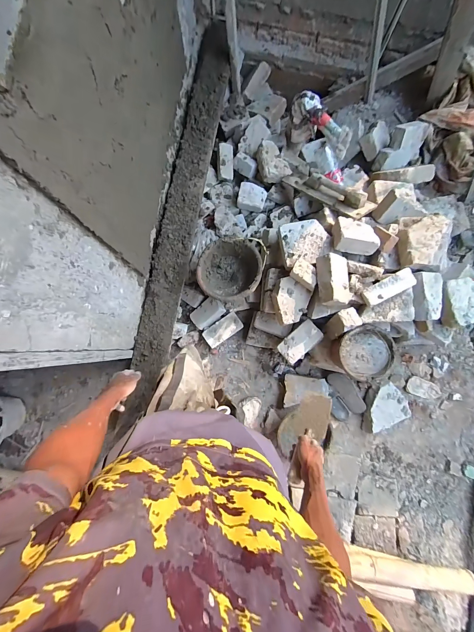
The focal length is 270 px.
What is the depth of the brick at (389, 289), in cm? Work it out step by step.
Opposite edges: (363, 299), (413, 274)
Real size ≈ 22.3 cm
Size in the image = √((413 - 363)² + (299 - 274)²) = 56 px
Distance from the camera = focal length × real size / size in the image = 270 × 22.3 / 56 = 107.5 cm
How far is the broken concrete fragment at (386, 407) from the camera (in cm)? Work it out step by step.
Opposite edges: (386, 382), (386, 430)
Real size ≈ 24.4 cm
Size in the image = 430 - 382 = 48 px
Distance from the camera = focal length × real size / size in the image = 270 × 24.4 / 48 = 137.2 cm
